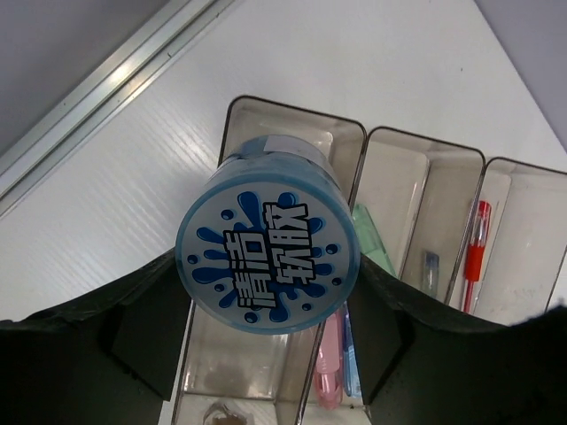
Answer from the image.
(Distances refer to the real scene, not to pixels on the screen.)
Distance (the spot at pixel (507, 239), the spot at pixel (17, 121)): 0.378 meters.
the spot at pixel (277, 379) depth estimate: 0.282 meters.
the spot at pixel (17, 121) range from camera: 0.223 meters.
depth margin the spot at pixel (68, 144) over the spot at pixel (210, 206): 0.125 meters.
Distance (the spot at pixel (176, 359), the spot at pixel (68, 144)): 0.187 meters.
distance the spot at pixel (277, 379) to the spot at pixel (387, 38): 0.276 meters.
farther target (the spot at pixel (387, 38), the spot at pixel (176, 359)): The spot at pixel (387, 38).
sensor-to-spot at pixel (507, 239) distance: 0.293 meters.
